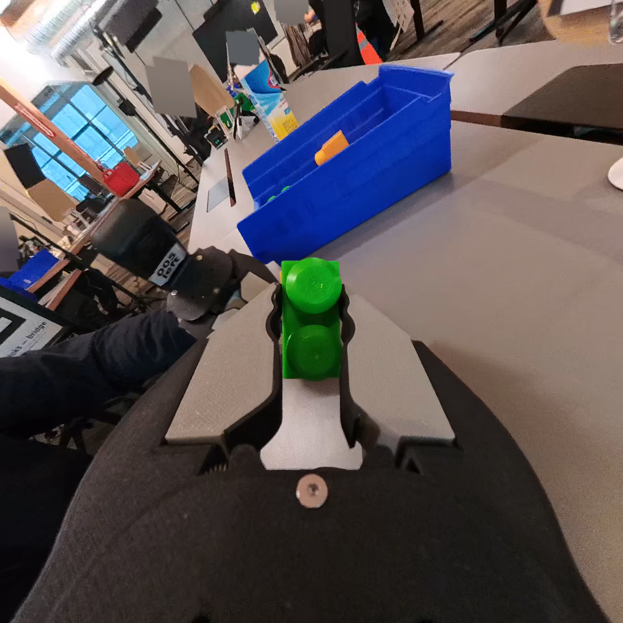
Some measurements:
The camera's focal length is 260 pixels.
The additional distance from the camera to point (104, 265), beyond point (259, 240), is 165.2 inches.
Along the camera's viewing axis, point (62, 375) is 14.7 inches out.
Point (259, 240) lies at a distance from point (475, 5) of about 180.3 inches.
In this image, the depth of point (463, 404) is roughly 2.8 inches.
